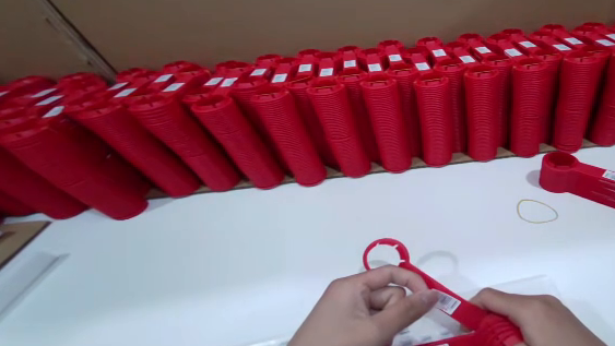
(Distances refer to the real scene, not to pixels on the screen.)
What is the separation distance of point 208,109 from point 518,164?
0.378 metres

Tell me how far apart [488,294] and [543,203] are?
0.183 meters

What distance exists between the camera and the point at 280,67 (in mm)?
478

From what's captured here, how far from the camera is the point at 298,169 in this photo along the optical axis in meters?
0.504

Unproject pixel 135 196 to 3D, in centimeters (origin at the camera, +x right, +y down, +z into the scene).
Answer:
(-20.6, 3.1, 57.6)

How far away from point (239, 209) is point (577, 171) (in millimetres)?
415

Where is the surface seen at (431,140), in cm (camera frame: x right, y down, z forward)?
(15.2, -5.1, 43.3)

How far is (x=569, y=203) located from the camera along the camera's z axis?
1.136ft

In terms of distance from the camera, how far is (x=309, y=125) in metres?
0.446

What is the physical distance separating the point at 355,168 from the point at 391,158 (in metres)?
0.054

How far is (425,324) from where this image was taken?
1.044 ft

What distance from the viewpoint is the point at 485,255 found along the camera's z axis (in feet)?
1.126

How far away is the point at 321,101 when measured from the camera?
39.5 cm

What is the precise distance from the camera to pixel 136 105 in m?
0.436

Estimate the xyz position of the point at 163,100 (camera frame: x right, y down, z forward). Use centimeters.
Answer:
(-14.5, -10.6, 43.8)

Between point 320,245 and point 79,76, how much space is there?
1.462 feet

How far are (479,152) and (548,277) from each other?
21.5 centimetres

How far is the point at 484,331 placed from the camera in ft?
0.810
